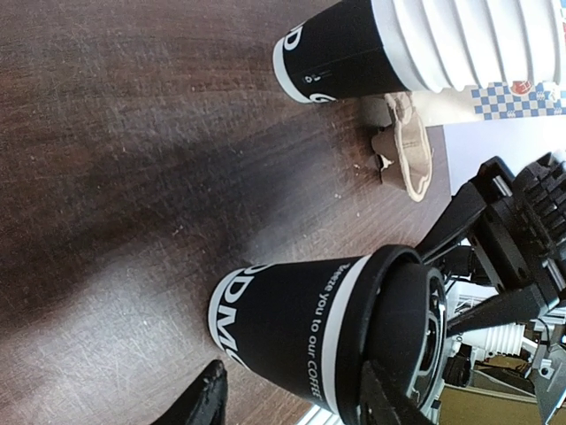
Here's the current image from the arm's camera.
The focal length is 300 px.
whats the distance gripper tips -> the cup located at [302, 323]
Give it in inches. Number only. 1.0
